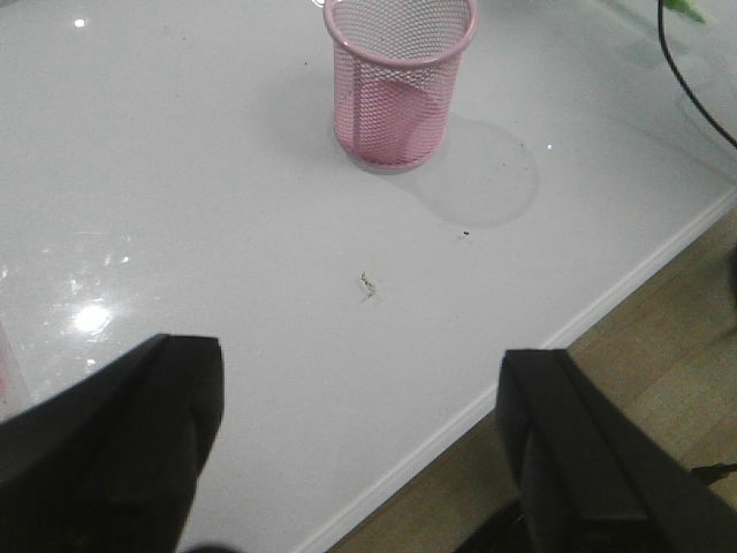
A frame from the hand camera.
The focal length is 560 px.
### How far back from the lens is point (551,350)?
10.7 cm.

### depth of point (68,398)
8.4 cm.

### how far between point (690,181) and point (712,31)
16.7 cm.

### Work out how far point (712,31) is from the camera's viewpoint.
47.6 cm.

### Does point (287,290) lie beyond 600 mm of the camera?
Nope.

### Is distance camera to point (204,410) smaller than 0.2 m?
Yep.

